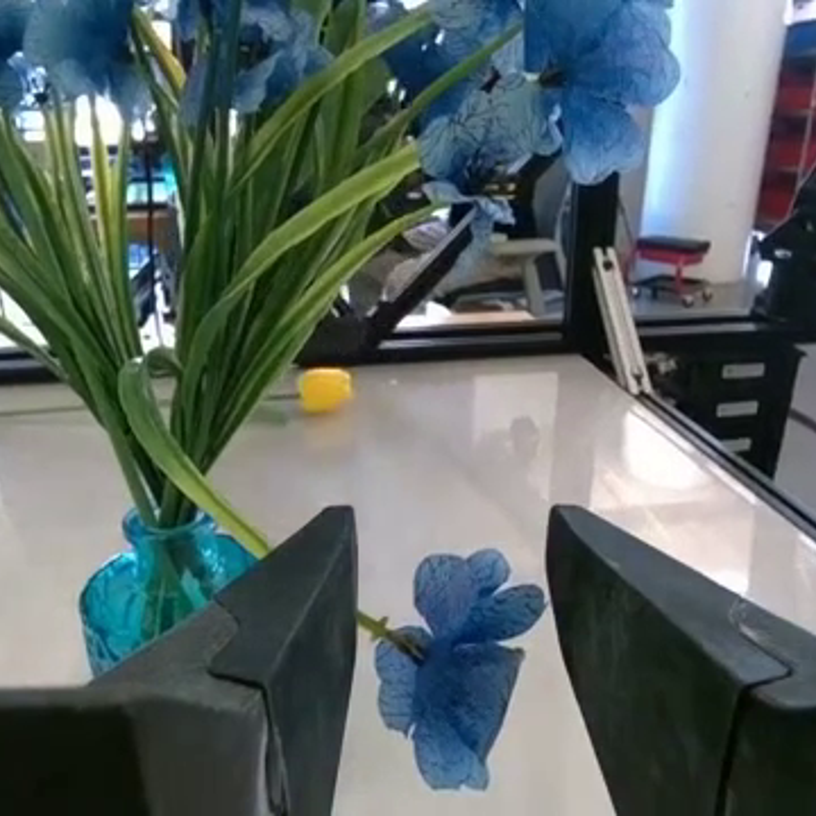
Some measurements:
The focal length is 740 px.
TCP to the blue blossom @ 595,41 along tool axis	40 millimeters
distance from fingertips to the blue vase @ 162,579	148 millimeters
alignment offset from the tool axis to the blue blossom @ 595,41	right by 25 millimeters; up by 72 millimeters
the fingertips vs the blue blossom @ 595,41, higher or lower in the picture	lower
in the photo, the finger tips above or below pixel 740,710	above
